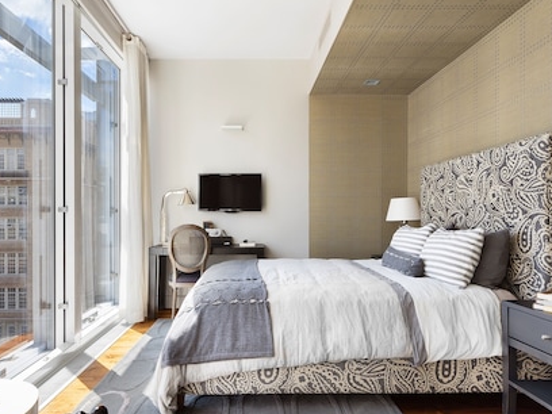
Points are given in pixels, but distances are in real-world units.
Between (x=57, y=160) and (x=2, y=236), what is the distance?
2.64 feet

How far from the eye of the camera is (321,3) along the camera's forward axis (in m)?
3.51

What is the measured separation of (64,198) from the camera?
298 cm

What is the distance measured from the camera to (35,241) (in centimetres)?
270

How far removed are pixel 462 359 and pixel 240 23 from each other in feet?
11.1

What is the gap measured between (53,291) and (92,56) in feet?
7.14

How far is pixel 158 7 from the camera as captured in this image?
354 centimetres

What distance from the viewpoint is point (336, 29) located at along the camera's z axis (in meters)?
3.10

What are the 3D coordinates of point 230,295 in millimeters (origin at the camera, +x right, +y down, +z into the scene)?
(-253, 491, 2178)

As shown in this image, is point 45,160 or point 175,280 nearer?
point 45,160

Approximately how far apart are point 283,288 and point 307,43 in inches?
121

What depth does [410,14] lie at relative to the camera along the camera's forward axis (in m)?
2.74

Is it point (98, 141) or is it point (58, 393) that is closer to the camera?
point (58, 393)

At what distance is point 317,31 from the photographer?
4058 mm

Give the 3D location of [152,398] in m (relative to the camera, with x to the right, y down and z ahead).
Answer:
(-0.67, 1.03, 2.09)

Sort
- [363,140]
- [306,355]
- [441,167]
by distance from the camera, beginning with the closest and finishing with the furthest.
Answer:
[306,355] < [441,167] < [363,140]

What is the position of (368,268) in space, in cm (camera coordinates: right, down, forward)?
(70, 47, 305)

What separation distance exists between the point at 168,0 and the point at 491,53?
2621mm

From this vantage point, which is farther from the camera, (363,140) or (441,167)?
(363,140)

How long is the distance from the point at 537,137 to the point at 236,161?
3050mm

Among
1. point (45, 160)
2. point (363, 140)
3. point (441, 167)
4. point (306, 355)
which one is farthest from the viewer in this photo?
point (363, 140)

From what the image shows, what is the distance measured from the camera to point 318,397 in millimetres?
2315

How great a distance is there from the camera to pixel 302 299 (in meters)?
2.15
